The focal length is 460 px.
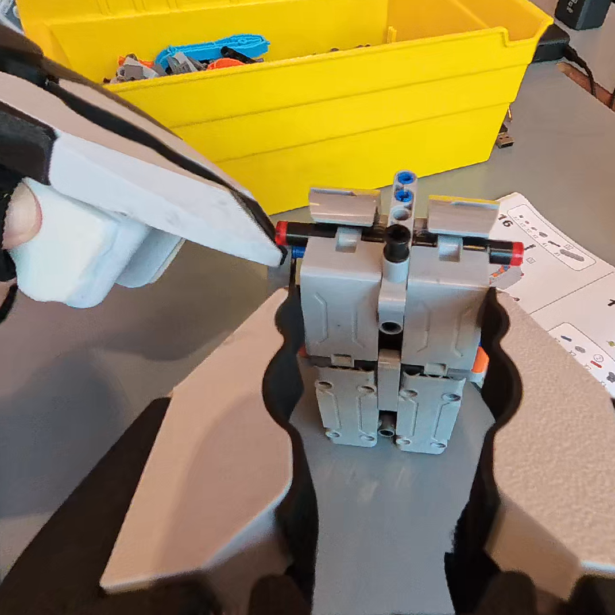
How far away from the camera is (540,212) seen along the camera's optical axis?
0.308m

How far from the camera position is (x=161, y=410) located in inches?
3.75

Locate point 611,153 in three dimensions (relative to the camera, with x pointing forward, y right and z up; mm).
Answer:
(344, 252, 129)

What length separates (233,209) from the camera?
0.153m

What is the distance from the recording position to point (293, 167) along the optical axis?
294mm

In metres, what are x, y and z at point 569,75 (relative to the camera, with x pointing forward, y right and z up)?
(0.423, 0.260, 0.230)

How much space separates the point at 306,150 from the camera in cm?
28.6

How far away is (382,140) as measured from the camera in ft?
0.973

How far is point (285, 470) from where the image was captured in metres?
0.077

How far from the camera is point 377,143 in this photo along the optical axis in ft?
0.974

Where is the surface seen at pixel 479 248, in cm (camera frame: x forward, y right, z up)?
(13.8, 5.5, 1.9)

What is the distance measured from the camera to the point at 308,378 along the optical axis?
24.6 cm
